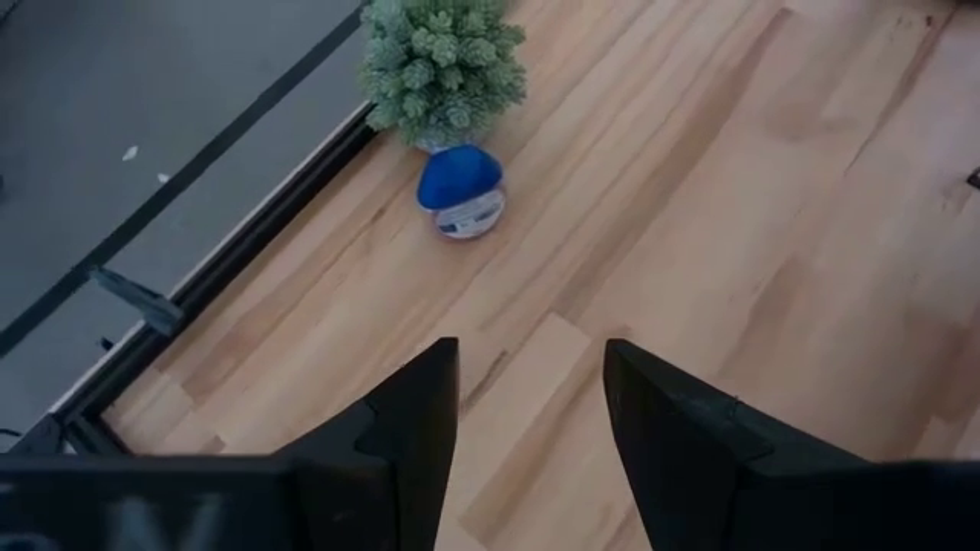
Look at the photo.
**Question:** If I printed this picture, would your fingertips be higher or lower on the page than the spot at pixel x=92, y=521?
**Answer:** In the picture, the fingertips appear higher than the spot at pixel x=92, y=521.

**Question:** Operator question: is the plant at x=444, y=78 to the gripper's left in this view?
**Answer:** Yep.

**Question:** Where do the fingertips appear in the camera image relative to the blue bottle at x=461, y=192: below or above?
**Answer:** The fingertips appear below the blue bottle at x=461, y=192 in the camera image.

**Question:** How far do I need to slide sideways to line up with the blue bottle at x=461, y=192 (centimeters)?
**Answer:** Should be 3.6 cm left.

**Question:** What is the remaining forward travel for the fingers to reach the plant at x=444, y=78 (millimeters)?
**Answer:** Around 319 mm to go.

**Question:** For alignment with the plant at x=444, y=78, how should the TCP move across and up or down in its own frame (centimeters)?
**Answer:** Move the gripper 4.9 cm left and 7.1 cm up.

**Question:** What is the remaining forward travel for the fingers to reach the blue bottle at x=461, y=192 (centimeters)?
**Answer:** Roughly 28.4 cm ahead of the tips.

